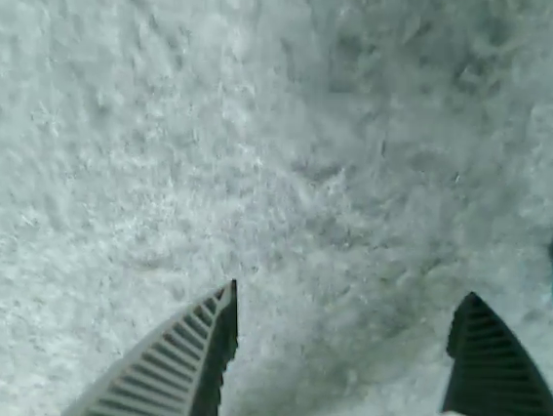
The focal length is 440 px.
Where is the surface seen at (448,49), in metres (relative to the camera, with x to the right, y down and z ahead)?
(0.053, -0.049, 0.138)

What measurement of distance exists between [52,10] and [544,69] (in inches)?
6.00

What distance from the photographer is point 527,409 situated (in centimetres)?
8.1

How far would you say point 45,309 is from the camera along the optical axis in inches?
7.62

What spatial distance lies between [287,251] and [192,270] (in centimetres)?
4.0

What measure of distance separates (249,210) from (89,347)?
10.2cm

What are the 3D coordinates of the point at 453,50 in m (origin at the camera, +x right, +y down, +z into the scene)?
(0.054, -0.048, 0.139)

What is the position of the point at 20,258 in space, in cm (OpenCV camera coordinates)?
(-10.5, 2.1, 18.2)

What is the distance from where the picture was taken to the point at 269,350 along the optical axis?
204 millimetres

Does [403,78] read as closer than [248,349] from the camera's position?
Yes

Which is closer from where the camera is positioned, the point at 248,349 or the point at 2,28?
the point at 2,28

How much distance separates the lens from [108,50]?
0.140m

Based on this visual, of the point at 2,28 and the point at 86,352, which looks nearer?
the point at 2,28

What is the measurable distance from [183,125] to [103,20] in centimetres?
3.9

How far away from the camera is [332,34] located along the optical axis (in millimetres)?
136

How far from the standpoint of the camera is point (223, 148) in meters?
0.158

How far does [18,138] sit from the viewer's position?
15.6cm

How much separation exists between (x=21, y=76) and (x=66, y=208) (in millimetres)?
50

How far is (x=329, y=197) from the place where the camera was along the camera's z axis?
0.171 metres

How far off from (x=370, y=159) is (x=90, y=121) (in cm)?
9.9

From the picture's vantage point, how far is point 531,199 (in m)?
0.172
